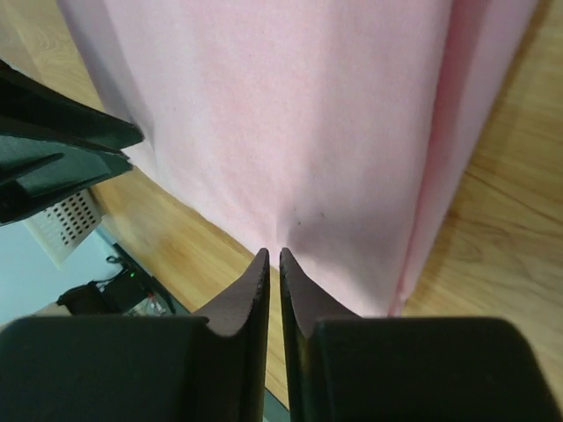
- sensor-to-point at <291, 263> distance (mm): 121
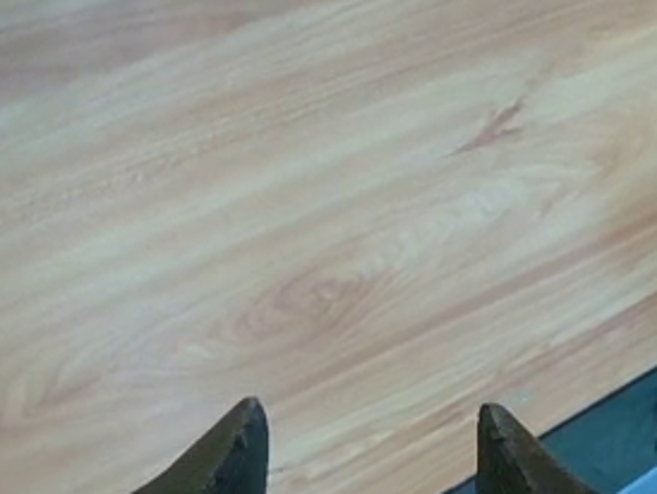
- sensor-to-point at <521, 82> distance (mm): 261
